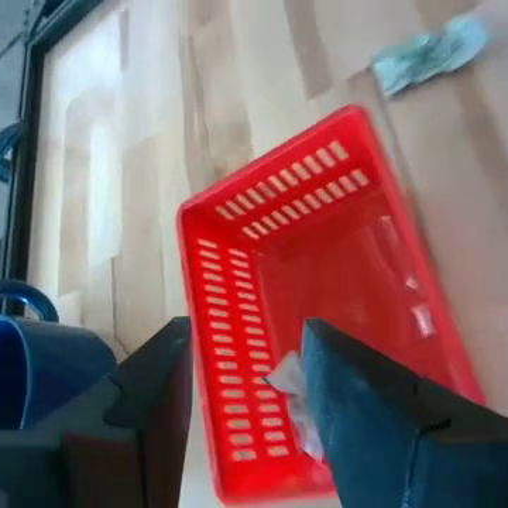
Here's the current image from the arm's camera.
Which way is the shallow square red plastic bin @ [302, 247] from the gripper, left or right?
Right
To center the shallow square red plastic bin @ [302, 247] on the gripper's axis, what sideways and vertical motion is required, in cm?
Right by 4.4 cm, then down by 2.8 cm
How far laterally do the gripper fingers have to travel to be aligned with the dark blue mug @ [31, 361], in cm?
Left by 11.0 cm
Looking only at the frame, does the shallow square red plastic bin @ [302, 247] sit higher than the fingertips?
Yes
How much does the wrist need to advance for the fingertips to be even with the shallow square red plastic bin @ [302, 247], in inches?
Approximately 6.0 in
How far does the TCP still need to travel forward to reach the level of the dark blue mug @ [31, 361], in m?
Approximately 0.125 m
